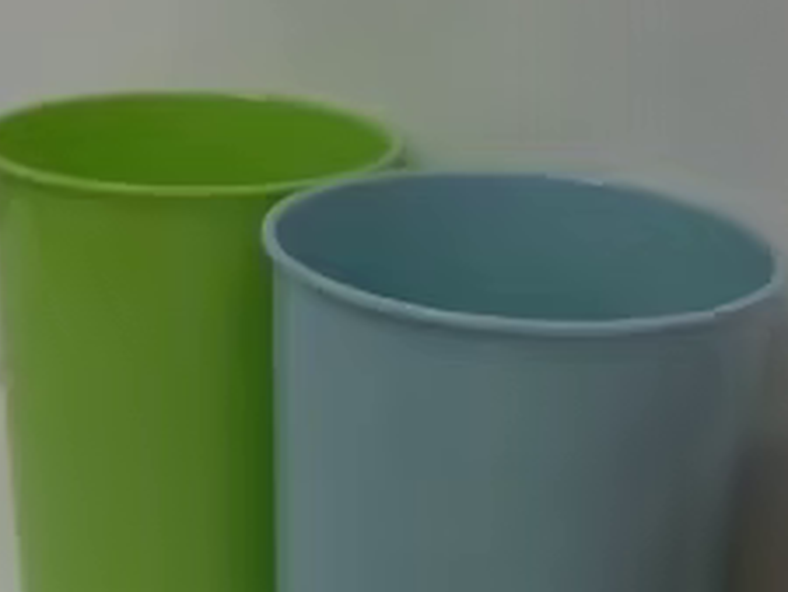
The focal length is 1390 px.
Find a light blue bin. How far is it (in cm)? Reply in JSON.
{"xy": [506, 474], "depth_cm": 38.0}
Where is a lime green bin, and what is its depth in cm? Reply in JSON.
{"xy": [134, 285], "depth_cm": 47.3}
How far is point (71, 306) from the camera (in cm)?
48.3
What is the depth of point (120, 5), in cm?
67.7
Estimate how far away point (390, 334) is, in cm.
37.2
